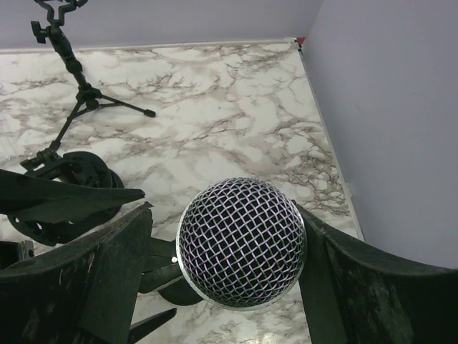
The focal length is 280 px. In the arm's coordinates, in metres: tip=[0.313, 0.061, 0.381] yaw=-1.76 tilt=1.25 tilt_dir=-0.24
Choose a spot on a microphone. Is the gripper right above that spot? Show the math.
Microphone: pixel (242, 236)
Going straight down, the gripper lands at: (219, 210)
Gap right in the image ≈ 0.004 m
Gap up in the image ≈ -0.021 m
Image right, in the arm's axes = (cos(yaw), sin(yaw)) = (cos(-1.76), sin(-1.76)) = (-0.188, -0.982)
Image up, in the arm's axes = (-sin(yaw), cos(yaw)) = (0.982, -0.188)
Move = gap right · image right + gap up · image up = 0.004 · (-0.188, -0.982) + (-0.021) · (0.982, -0.188) = (-0.021, 0.000) m
New position = tip + move = (0.313, 0.061) + (-0.021, 0.000) = (0.292, 0.061) m
Length of the move = √((-0.021)² + 0.000²) = 0.021 m
Lined up (within 0.02 m)? 0.021 ≥ 0.02, so no
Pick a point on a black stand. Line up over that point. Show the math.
Black stand: pixel (88, 94)
Going straight down, the gripper lands at: (219, 210)
Gap right in the image ≈ -0.203 m
Gap up in the image ≈ 0.276 m
Image right, in the arm's axes = (cos(yaw), sin(yaw)) = (cos(-1.76), sin(-1.76)) = (-0.188, -0.982)
Image up, in the arm's axes = (-sin(yaw), cos(yaw)) = (0.982, -0.188)
Move = gap right · image right + gap up · image up = -0.203 · (-0.188, -0.982) + 0.276 · (0.982, -0.188) = (0.309, 0.147) m
New position = tip + move = (0.313, 0.061) + (0.309, 0.147) = (0.622, 0.208) m
Length of the move = √(0.309² + 0.147²) = 0.342 m
Lined up before the move (within 0.02 m)? 0.342 ≥ 0.02, so no
